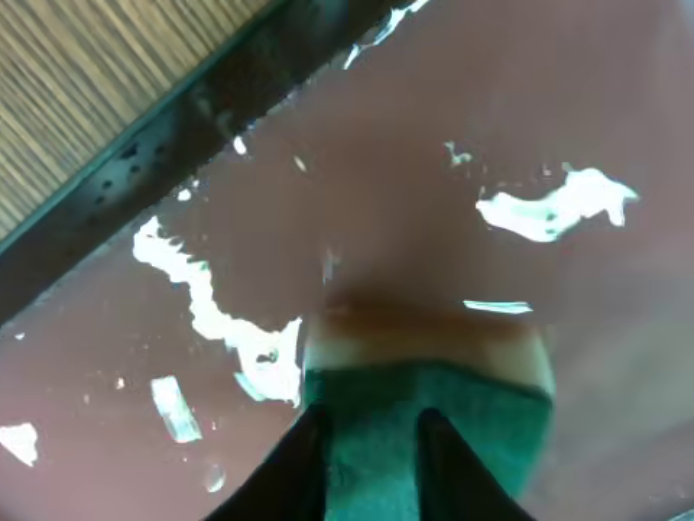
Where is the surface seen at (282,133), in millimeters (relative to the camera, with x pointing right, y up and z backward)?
(-14, 28, -105)

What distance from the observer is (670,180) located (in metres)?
0.103

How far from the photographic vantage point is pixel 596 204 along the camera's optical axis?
106 millimetres

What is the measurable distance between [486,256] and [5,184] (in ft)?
0.388

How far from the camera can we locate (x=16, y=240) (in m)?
0.120

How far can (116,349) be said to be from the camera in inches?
5.10

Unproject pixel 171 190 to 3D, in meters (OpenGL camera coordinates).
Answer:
(-0.041, 0.016, -0.112)

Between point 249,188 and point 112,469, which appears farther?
point 112,469

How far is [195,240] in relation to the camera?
0.116 meters

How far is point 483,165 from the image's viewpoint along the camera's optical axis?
0.105 m

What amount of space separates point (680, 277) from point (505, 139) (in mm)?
58

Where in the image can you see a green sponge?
[466,405]

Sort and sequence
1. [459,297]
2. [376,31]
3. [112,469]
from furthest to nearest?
[112,469]
[459,297]
[376,31]

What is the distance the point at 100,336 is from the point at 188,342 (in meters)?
0.024

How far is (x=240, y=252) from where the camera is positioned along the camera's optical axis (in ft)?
0.383

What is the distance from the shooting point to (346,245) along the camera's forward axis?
11.4cm

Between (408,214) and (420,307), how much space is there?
24 mm
